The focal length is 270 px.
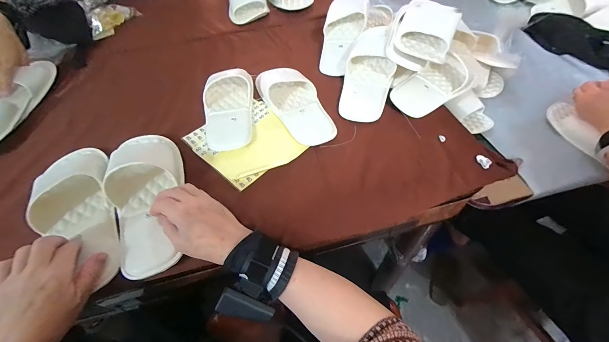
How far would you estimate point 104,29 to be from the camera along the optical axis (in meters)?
0.73

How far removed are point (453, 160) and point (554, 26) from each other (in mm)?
742

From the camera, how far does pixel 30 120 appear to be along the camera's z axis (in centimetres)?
54.5

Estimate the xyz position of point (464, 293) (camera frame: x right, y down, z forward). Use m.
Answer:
(0.615, 0.470, 1.052)

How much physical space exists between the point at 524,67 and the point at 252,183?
2.637ft

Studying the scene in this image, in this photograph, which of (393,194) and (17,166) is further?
(17,166)

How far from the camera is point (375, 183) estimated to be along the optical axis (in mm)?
428

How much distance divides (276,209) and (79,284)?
0.816ft

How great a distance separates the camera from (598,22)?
83.0 centimetres

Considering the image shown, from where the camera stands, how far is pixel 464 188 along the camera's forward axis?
1.362 feet

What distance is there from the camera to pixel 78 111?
57.7 centimetres

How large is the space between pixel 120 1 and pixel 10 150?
2.034ft

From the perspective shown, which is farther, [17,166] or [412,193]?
[17,166]

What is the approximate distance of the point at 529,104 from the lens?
0.66 m

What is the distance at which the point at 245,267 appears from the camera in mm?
323

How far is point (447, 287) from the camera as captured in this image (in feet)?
3.63

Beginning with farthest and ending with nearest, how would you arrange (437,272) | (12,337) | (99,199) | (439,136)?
1. (437,272)
2. (439,136)
3. (99,199)
4. (12,337)

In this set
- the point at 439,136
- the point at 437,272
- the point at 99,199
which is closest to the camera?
the point at 99,199

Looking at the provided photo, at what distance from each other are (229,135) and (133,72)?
0.37 metres

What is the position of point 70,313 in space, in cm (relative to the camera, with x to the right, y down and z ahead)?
(-25.7, 15.7, 30.1)

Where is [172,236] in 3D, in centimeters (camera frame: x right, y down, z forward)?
(-16.5, 8.2, 34.2)

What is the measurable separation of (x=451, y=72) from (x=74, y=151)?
0.73 metres

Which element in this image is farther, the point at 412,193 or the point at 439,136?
the point at 439,136
